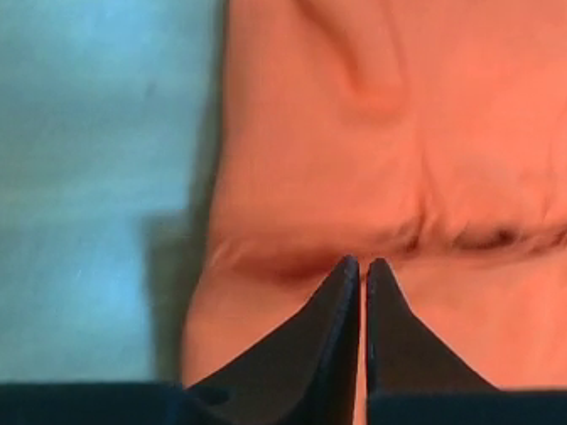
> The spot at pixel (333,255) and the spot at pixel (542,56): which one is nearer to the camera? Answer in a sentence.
Of the spot at pixel (542,56) and the spot at pixel (333,255), the one nearer the lens is the spot at pixel (333,255).
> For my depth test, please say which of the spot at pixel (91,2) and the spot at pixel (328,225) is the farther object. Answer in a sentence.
Between the spot at pixel (91,2) and the spot at pixel (328,225), the one lying at greater depth is the spot at pixel (328,225).
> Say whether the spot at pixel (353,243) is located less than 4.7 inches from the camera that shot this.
No.
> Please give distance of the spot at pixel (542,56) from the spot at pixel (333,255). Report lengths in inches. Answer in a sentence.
Between the spot at pixel (542,56) and the spot at pixel (333,255), the distance is 5.2 inches.
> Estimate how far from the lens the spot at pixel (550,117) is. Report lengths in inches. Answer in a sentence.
The spot at pixel (550,117) is at a depth of 10.9 inches.
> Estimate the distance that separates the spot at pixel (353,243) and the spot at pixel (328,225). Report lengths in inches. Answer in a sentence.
distance from the spot at pixel (353,243) to the spot at pixel (328,225) is roughly 0.5 inches
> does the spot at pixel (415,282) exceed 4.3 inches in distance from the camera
Yes.
